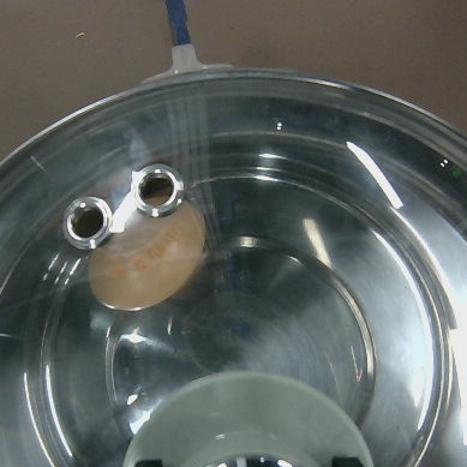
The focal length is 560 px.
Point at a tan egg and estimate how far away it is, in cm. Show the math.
Position in the image: (147, 263)
Edge pixels: (102, 302), (199, 211)
Size in pixels = sqrt((199 - 102)^2 + (302 - 211)^2) = 133 px
True size: about 5.9 cm
Distance = focal length * true size / size in pixels = 560 * 5.9 / 133 = 24.8 cm
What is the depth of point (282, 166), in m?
0.23
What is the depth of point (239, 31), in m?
0.30
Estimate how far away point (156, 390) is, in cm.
26.9
